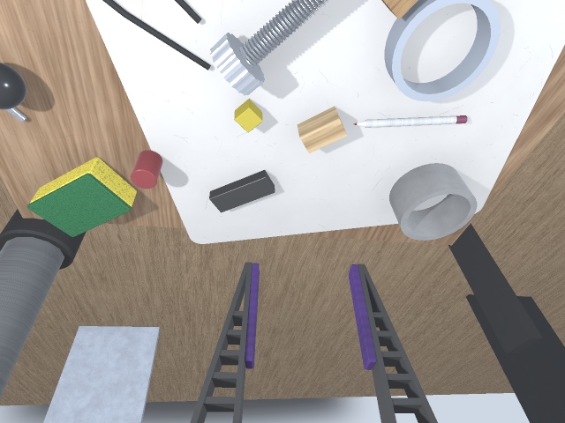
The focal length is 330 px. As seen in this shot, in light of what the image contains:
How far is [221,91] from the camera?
0.326 metres

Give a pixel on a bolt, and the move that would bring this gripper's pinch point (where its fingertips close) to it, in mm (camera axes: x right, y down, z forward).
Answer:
(255, 49), offset (-29, -151, 154)

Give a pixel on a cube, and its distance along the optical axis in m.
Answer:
(248, 115), 0.325 m

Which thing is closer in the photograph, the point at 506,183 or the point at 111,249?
the point at 506,183

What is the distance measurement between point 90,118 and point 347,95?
26.3 centimetres

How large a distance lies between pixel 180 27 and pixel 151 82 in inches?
2.35

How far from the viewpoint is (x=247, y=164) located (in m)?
0.392

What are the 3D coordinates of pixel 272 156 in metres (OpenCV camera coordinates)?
(-0.012, -0.064, 0.386)

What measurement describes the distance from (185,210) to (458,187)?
0.335 metres

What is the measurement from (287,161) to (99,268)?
201.8 centimetres

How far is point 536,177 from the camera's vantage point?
173.4 cm

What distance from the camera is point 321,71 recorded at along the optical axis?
1.047 feet

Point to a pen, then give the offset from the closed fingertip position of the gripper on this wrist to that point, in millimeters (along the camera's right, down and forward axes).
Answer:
(413, 122), offset (133, -116, 241)

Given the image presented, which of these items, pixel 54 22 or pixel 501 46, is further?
pixel 501 46

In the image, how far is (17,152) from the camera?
1.189 ft

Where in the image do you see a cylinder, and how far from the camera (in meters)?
(146, 169), 0.345 meters

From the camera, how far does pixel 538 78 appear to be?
0.340 m

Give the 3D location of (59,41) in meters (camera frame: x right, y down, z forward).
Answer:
(-0.192, -0.147, 0.287)

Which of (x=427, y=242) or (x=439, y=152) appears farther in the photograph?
(x=427, y=242)

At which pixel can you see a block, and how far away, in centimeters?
(321, 129), 33.7 centimeters

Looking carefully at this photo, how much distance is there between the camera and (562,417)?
2.037 m

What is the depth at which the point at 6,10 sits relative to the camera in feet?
0.880
